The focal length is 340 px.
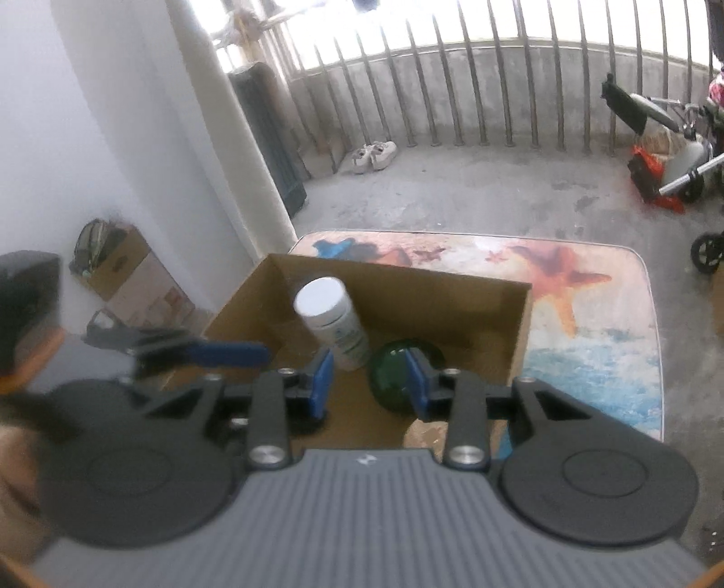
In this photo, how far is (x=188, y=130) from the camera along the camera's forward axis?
951mm

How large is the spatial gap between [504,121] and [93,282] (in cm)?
216.6

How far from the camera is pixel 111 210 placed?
3.570 ft

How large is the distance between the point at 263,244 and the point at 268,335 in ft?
2.996

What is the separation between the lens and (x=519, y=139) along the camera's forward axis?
1699mm

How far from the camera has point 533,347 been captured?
0.346 m

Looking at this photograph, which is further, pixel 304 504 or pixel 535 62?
pixel 535 62

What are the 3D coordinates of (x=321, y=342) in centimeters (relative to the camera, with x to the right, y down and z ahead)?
(-4.9, 6.9, 35.7)

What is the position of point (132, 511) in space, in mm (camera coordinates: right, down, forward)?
(-38, 38, 35)

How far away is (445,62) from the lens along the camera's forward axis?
156.1 cm

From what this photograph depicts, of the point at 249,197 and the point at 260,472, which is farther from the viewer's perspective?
the point at 249,197

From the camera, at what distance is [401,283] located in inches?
13.41

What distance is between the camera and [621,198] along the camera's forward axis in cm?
115.9

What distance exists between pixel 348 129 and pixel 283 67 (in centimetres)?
66.4

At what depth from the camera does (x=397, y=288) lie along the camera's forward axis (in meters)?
0.348

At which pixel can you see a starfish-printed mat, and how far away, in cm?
(588,316), 34.6 cm

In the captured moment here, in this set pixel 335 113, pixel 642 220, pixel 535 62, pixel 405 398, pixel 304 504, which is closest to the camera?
pixel 304 504

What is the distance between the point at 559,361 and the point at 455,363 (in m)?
0.120
